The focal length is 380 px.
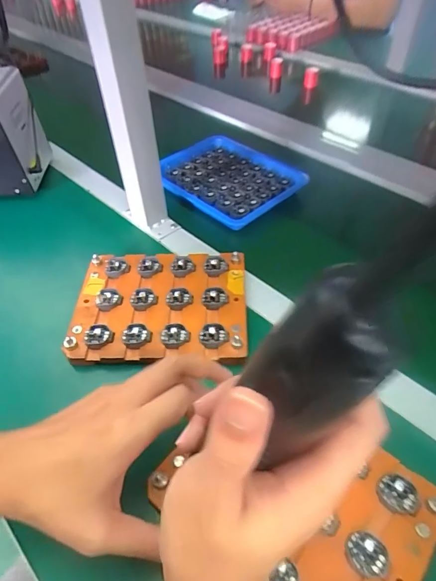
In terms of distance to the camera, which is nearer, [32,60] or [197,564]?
[197,564]

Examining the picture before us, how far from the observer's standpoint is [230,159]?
66.1 centimetres

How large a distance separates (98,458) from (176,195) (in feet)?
1.44

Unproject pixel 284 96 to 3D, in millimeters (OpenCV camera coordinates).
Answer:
(216, -631, 1237)

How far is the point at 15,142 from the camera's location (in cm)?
55.9

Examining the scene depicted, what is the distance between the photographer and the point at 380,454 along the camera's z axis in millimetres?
303

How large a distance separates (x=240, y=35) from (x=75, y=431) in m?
1.25

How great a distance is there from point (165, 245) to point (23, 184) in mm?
255

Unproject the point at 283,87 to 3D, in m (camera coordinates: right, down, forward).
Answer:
(0.202, -0.625, 1.171)

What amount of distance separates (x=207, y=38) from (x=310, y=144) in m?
0.88

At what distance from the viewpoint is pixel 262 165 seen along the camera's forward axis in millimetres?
639

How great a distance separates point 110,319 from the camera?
0.42 metres

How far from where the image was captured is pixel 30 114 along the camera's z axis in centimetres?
61.8

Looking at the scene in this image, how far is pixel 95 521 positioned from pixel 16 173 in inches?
20.47

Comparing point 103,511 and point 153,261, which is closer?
point 103,511

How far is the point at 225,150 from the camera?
0.67m

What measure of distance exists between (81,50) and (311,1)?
691 millimetres

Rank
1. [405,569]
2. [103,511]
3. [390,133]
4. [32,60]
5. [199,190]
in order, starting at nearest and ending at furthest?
[103,511], [405,569], [199,190], [390,133], [32,60]

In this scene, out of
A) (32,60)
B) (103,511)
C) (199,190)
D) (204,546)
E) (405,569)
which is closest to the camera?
(204,546)

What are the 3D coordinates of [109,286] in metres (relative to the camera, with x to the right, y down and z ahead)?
(-0.128, -0.004, 0.448)

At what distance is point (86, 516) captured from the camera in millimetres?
233

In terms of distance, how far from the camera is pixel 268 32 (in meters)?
1.00

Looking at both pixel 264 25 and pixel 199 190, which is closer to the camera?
pixel 199 190
